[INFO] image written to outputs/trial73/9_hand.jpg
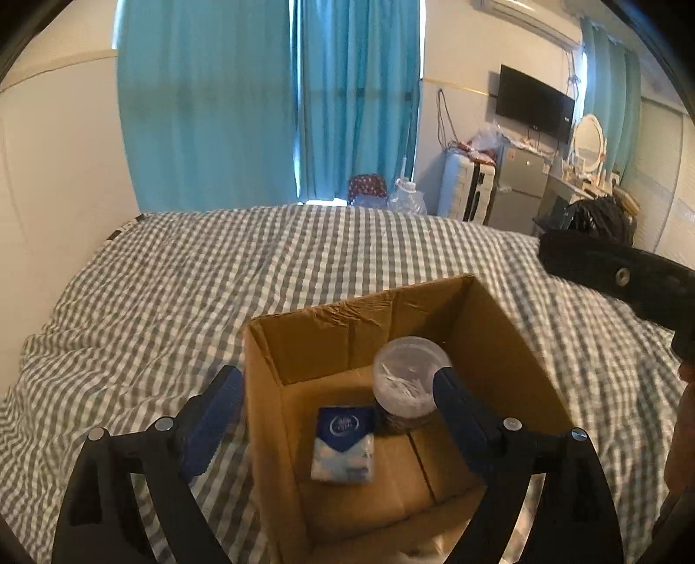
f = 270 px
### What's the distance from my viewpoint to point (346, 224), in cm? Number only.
46.6

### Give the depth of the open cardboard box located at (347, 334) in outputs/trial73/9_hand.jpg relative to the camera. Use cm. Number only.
24.1

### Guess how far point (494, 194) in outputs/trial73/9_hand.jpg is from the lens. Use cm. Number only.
147.9

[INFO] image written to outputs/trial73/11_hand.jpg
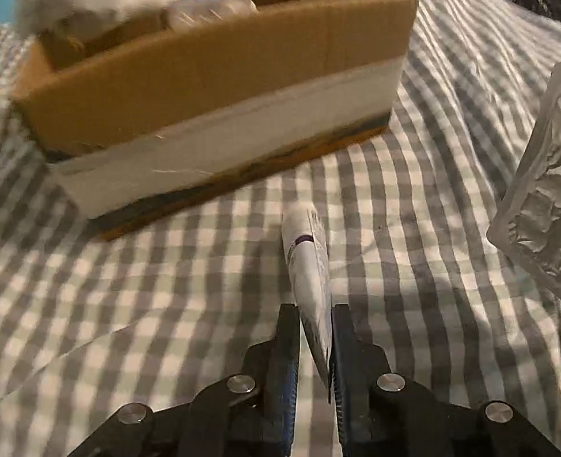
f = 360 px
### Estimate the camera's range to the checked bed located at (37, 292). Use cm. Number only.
16.3

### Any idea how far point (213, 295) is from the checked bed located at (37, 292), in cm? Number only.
10.4

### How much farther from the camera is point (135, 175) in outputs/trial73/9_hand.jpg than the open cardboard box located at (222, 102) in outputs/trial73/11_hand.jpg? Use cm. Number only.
39.3

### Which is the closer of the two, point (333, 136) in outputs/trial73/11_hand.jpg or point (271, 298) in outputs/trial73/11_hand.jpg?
point (271, 298) in outputs/trial73/11_hand.jpg

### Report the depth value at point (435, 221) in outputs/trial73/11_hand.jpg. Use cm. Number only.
19.8

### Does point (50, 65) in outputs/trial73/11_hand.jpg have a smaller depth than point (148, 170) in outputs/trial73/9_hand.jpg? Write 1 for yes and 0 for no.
1

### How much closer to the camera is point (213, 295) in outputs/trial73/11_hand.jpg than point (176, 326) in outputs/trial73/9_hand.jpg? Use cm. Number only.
14.0

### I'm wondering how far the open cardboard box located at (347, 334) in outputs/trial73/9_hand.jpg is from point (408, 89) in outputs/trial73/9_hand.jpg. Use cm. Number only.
211.7

